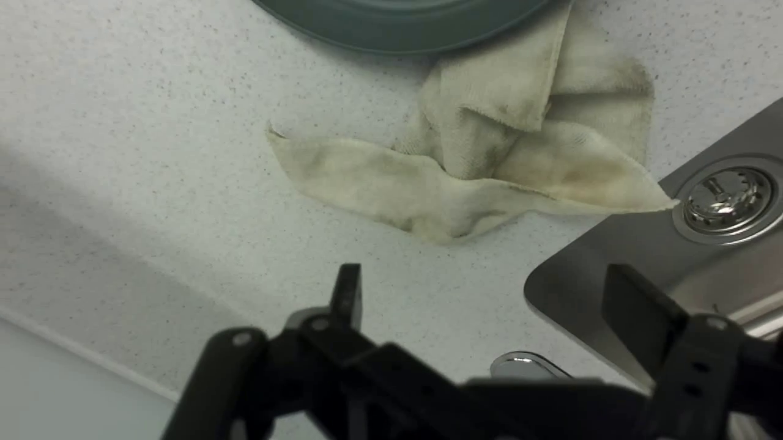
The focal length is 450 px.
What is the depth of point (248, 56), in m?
0.301
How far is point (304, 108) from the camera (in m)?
0.317
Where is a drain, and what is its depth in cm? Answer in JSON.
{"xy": [730, 208], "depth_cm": 50.9}
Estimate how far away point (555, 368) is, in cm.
44.2
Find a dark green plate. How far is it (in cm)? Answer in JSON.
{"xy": [382, 26], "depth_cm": 26.0}
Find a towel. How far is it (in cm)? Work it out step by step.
Position in the image: (523, 141)
Opposite edges: (284, 171), (652, 96)
Span in pixels = √((652 − 284)² + (171 − 96)²) = 376 px
Real span ≈ 25.4 cm
Depth = focal length × real span / span in pixels = 450 × 25.4 / 376 = 30.4 cm
